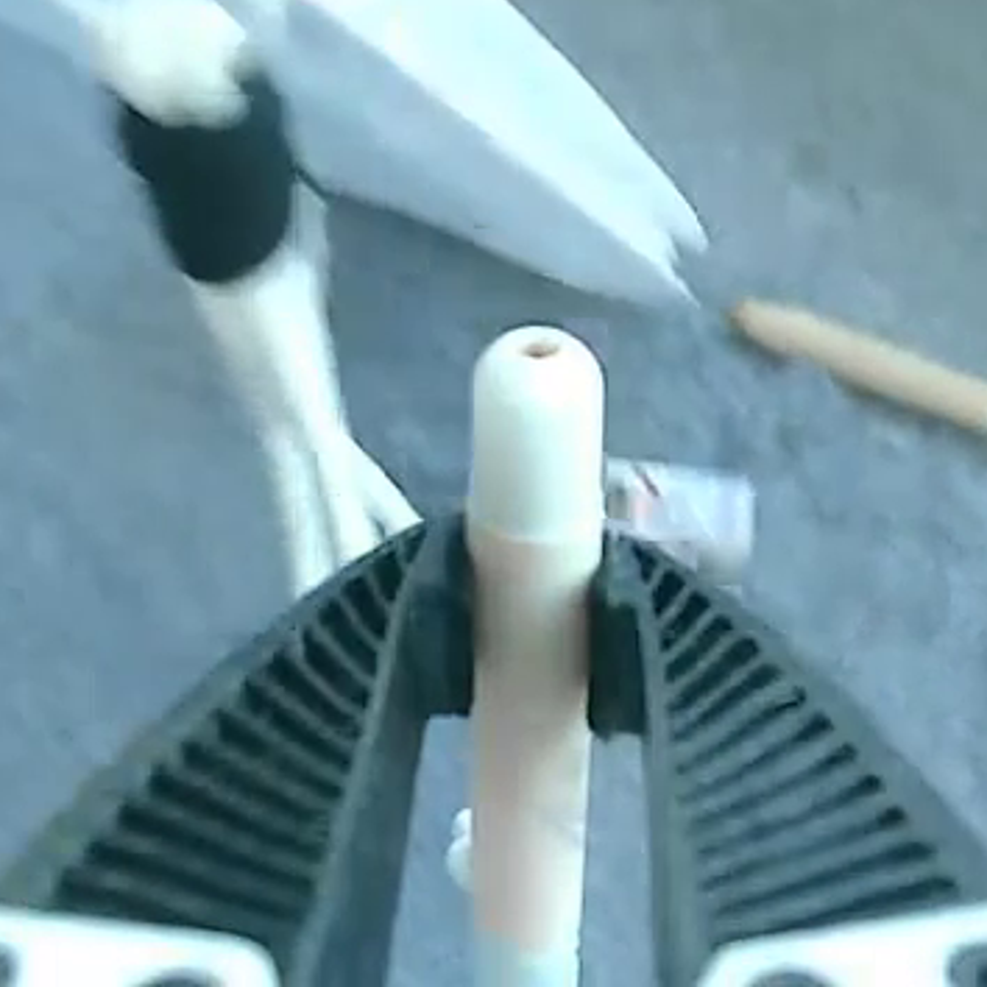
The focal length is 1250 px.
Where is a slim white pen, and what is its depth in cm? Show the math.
Position in the image: (533, 542)
Endpoints: (473, 656), (588, 657)
Size in pixels = sqrt((588 - 473)^2 + (657 - 656)^2) = 115 px
True size ≈ 1.2 cm
Depth = focal length * true size / size in pixels = 1250 * 1.2 / 115 = 13.0 cm
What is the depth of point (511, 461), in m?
0.117
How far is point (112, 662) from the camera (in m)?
0.270
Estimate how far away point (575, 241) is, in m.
0.304
